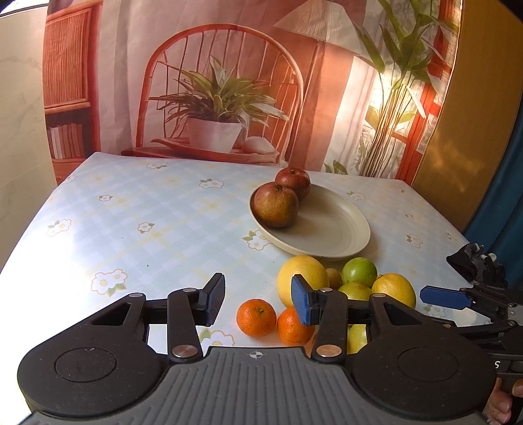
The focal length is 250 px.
Q: To touch the red apple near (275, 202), would the camera have to travel farther than the orange near (257, 314) is from it?
A: Yes
Q: With a dark bar growing down from the image's top, would the orange near (257, 314) stay uncovered longer than the red apple?
A: Yes
Q: On a slide of this picture viewed from its printed side, which way from the green fruit near (358, 270) is the red apple, left or right?
A: Left
Q: Pushing the green fruit near (358, 270) in a straight line until it touches the red apple: which way does the green fruit near (358, 270) travel in the camera's view, right or left?
A: Left
Q: If both were identical tools, which would look larger to this wrist camera, the orange near (257, 314) or the red apple?
A: The orange
Q: If you cropped rows off the bottom of the photo one at a time, which of the red apple or the orange near (257, 314) would disappear first?
A: The orange
